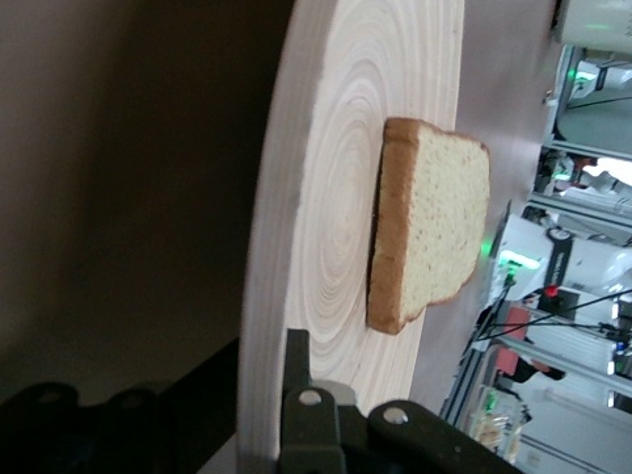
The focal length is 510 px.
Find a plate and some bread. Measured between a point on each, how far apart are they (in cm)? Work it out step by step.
Plate: pixel (358, 109), depth ≈ 20.1 cm
Bread: pixel (430, 214), depth ≈ 26.2 cm
Difference in the image plane ≈ 6.5 cm
Depth difference = 26.2 - 20.1 = 6.1 cm
Total distance = √(difference in the image plane² + depth difference²) = √(6.5² + 6.1²) = 8.9 cm
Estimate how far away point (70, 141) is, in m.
0.13
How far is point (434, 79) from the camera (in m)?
0.28
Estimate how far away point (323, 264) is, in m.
0.19
